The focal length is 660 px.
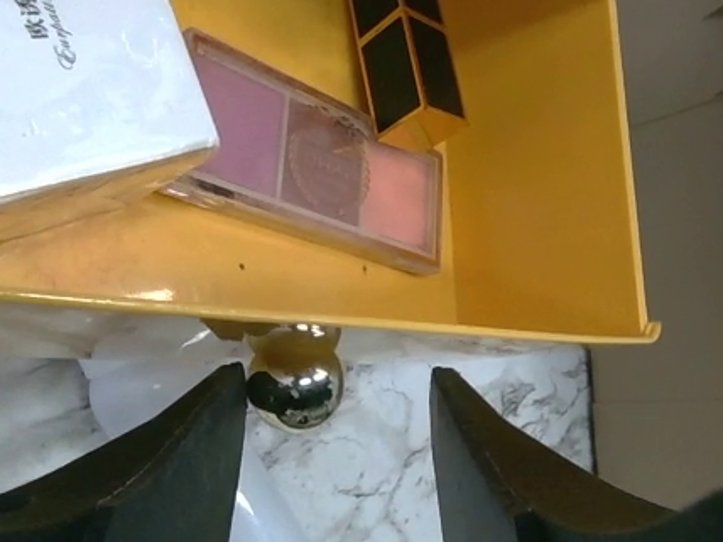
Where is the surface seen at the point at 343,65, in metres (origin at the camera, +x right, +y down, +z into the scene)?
(-0.006, -0.072, 0.234)

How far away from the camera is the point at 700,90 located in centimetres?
44.5

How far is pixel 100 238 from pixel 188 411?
0.236 ft

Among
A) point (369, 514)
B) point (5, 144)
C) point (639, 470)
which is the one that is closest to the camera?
point (5, 144)

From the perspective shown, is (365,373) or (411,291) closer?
(411,291)

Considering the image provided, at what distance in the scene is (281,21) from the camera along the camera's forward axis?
218 mm

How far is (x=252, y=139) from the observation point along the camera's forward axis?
0.630 ft

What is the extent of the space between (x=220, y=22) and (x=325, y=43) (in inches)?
1.60

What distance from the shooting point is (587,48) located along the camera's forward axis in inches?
8.67

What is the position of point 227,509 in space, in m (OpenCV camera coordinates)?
(-0.026, 0.046, 0.125)

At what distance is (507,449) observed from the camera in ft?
0.311

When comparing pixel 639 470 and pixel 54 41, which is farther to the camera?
pixel 639 470

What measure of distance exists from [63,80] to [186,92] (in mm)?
24

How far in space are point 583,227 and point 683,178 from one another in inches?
11.08

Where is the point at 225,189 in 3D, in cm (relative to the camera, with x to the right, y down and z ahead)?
(-3.7, -2.2, 18.4)

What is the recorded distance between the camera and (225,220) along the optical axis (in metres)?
0.191

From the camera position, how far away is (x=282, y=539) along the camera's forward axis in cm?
25.3

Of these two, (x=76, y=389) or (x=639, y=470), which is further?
(x=639, y=470)

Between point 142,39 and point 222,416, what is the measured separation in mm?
74

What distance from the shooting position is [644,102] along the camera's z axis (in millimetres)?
477

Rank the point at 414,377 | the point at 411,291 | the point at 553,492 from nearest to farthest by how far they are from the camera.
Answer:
the point at 553,492 < the point at 411,291 < the point at 414,377

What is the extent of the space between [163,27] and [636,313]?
15.3 cm

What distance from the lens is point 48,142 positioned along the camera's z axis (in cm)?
11.3
